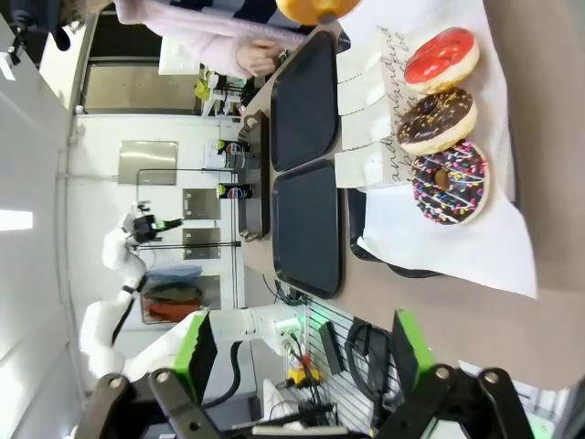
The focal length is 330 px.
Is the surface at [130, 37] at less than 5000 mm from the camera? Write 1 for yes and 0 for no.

1

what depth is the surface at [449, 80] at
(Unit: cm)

27.6

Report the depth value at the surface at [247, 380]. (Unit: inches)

121.3

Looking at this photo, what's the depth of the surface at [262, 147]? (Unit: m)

0.942

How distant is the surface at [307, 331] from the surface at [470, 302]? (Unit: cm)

76.1

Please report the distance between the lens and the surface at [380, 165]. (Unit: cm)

39.5

